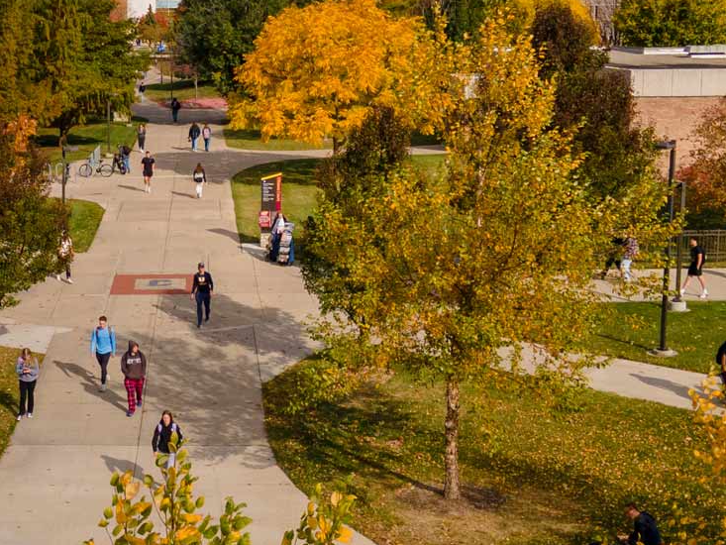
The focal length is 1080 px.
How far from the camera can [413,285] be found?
16.2 meters

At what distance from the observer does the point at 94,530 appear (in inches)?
628

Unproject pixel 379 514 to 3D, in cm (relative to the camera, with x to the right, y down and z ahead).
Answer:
(27, 376, 1697)

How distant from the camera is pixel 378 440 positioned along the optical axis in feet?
65.9

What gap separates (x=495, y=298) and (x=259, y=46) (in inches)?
1250

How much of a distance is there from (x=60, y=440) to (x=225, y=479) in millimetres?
3595

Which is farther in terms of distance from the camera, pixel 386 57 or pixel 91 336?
pixel 386 57

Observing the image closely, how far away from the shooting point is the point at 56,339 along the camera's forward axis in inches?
1004

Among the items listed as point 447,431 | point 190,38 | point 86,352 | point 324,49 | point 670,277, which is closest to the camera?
point 447,431

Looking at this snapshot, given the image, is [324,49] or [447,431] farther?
[324,49]

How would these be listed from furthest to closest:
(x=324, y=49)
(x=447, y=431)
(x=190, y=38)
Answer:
(x=190, y=38) > (x=324, y=49) > (x=447, y=431)

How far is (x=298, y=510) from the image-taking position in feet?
55.4

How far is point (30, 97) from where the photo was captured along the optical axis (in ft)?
164

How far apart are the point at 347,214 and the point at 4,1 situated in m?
33.3

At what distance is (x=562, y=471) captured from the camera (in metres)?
18.7

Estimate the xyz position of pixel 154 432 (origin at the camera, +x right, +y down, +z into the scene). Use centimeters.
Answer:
(-381, 291, 1995)

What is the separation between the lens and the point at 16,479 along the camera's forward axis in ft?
58.9

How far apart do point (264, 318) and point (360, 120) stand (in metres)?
15.8

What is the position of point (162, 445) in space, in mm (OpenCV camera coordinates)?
(-3280, 2828, 17943)

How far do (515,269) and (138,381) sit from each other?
8.48 m

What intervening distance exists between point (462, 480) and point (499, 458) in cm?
119

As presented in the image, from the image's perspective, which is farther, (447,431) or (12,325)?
(12,325)

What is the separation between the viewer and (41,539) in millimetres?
15917
